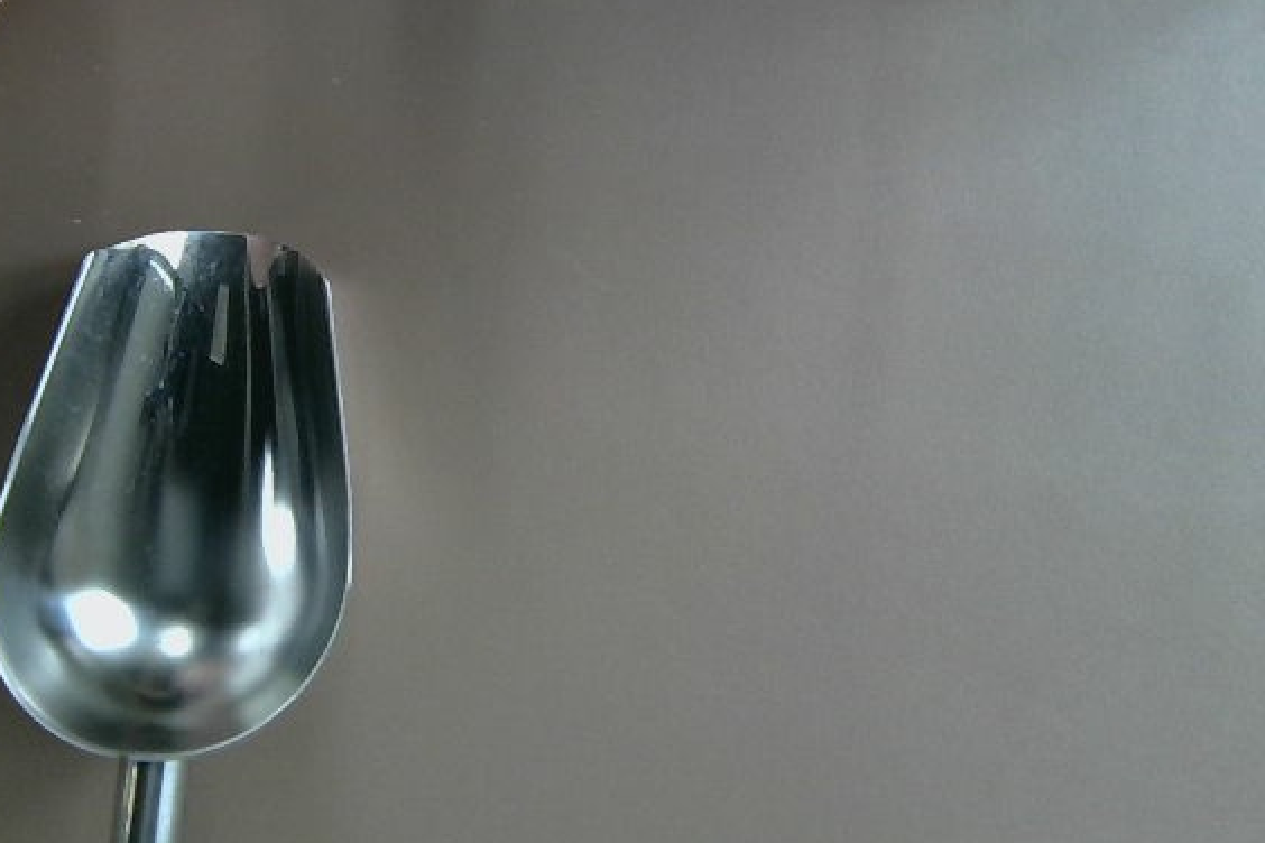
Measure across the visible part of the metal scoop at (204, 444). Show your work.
Actual size: about 14.8 cm
Edges: (111, 755), (265, 242)
Size in pixels = sqrt((265 - 111)^2 + (755 - 242)^2) = 536 px
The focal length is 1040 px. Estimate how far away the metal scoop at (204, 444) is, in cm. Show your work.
Distance from the camera = focal length * actual size / size in pixels = 1040 * 14.8 / 536 = 28.7 cm
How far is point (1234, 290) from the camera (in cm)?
34.7
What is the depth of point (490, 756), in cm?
32.8
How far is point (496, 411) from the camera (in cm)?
32.6
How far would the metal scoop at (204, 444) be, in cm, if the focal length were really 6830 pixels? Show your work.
Distance from the camera = focal length * actual size / size in pixels = 6830 * 14.8 / 536 = 188.6 cm
